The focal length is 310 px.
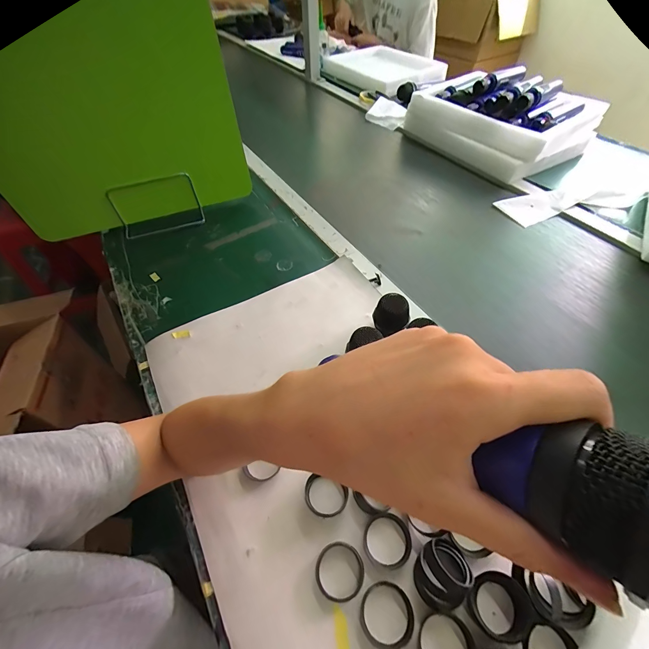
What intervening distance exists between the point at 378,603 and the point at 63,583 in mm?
242

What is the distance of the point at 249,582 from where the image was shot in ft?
0.928

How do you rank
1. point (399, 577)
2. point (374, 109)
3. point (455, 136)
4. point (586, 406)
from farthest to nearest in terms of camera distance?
point (374, 109), point (455, 136), point (399, 577), point (586, 406)

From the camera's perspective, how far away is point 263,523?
31.2 centimetres

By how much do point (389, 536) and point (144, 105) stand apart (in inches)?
20.29

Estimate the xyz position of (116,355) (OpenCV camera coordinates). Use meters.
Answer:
(-0.882, 0.133, 1.317)

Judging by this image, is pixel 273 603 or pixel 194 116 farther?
pixel 194 116

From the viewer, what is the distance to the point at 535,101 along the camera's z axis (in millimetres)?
681

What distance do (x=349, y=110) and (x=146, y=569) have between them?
1.399m

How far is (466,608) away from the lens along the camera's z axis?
0.269m

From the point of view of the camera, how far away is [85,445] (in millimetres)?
240

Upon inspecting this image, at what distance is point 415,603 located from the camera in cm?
26.9

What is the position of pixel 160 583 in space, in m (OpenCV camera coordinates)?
(-0.146, 0.232, 0.278)

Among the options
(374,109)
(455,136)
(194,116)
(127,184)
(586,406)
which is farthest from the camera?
(374,109)

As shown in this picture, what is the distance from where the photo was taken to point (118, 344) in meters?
1.290

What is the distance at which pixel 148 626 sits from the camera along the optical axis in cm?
27.4

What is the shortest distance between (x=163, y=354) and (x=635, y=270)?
0.766 m

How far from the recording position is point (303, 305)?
484 mm

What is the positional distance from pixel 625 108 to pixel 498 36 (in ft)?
2.715

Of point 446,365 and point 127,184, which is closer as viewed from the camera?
point 446,365

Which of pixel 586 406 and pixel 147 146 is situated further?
pixel 147 146

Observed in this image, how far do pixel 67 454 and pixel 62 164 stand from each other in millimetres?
509

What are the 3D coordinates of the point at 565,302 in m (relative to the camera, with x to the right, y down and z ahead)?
(0.382, -0.035, 0.493)
